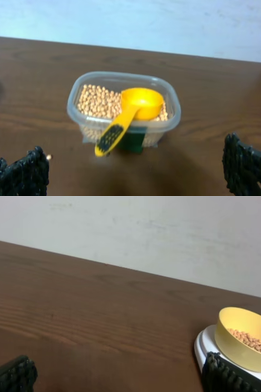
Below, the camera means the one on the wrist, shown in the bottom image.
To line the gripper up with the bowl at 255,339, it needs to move 23.7 cm right.
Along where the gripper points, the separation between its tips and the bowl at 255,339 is 20.6 cm.
